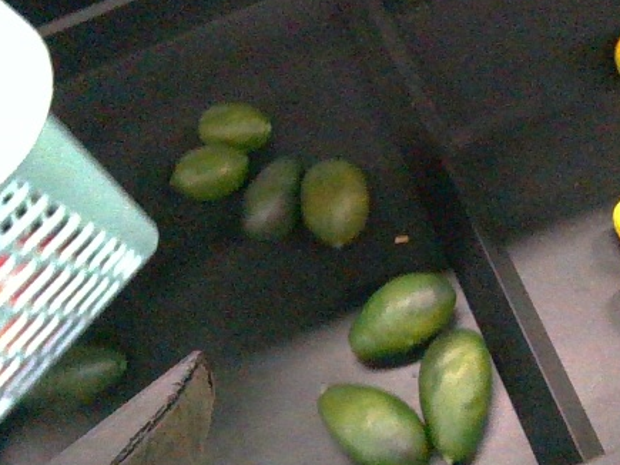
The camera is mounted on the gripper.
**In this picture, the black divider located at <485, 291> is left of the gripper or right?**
right

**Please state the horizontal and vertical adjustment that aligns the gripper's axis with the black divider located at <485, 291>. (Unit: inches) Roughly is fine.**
right: 3 inches; down: 8 inches

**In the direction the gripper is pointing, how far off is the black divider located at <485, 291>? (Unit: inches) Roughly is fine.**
around 13 inches

